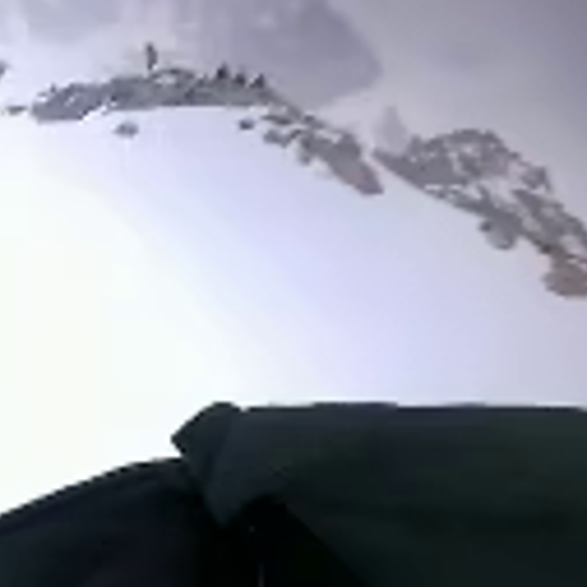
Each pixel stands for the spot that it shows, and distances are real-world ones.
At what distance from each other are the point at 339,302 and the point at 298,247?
33 millimetres

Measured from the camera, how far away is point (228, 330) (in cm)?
50.5

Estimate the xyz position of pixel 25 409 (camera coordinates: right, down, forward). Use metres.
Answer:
(-0.113, 0.049, 0.460)

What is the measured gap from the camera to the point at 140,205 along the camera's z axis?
1.659 ft

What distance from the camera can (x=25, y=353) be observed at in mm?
468

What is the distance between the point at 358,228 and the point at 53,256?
151 mm

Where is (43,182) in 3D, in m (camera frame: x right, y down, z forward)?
(-0.111, -0.050, 0.490)

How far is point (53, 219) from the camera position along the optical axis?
1.601 ft

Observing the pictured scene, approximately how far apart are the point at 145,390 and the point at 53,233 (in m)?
0.081

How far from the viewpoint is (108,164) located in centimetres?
50.5

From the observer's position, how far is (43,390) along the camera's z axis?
0.466 metres

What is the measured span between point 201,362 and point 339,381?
67 mm

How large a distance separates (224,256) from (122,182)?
5.8 centimetres

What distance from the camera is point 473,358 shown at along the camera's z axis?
0.546 metres

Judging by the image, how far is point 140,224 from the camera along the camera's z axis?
503 millimetres

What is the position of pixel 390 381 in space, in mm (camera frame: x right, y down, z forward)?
(46, 42, 527)

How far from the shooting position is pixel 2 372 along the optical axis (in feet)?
1.514
